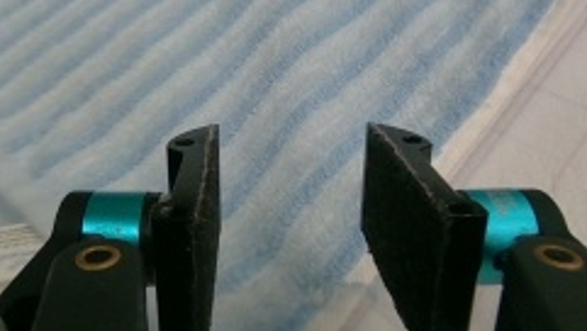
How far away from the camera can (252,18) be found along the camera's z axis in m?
0.21

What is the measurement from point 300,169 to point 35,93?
0.11 m

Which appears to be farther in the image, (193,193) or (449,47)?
(449,47)

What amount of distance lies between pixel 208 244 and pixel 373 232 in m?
0.04

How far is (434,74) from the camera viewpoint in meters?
0.19

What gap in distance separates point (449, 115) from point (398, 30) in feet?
0.15

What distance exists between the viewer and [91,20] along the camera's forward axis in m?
0.22

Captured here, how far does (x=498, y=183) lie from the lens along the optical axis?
6.30 inches

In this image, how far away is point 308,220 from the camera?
0.16 meters

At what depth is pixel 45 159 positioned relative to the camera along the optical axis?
17.7cm

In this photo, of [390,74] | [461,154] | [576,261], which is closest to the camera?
[576,261]

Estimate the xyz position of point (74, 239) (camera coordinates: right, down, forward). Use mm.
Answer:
(-32, 11, 75)

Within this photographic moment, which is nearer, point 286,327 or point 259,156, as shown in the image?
point 286,327

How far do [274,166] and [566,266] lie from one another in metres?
0.11

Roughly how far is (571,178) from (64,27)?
197 mm

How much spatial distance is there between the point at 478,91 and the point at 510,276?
12.3 cm

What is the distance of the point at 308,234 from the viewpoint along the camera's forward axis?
0.15m

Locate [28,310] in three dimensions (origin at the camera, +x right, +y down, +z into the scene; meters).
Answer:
(-0.035, 0.019, 0.067)

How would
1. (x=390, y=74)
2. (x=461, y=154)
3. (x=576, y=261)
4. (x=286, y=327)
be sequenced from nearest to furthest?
1. (x=576, y=261)
2. (x=286, y=327)
3. (x=461, y=154)
4. (x=390, y=74)

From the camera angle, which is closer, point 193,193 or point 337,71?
point 193,193

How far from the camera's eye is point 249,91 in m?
0.19

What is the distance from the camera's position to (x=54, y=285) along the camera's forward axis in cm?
6.1

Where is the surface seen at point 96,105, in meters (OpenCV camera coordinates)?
(-0.073, -0.022, 0.190)
